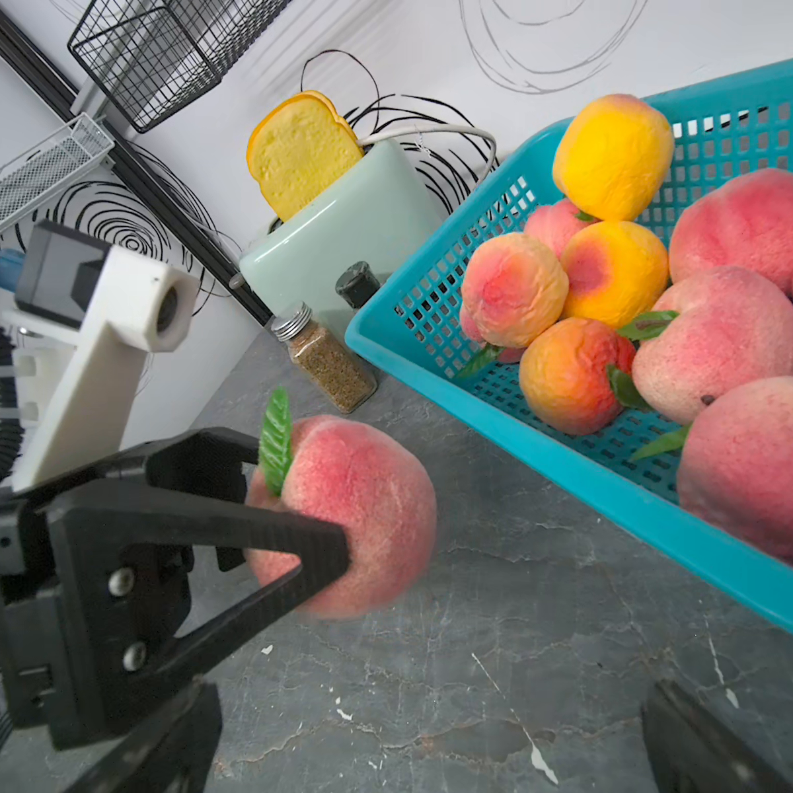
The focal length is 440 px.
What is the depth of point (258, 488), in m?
0.174
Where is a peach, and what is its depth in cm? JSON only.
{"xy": [361, 516], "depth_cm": 15.0}
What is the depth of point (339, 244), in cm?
48.0
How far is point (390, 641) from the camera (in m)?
0.283
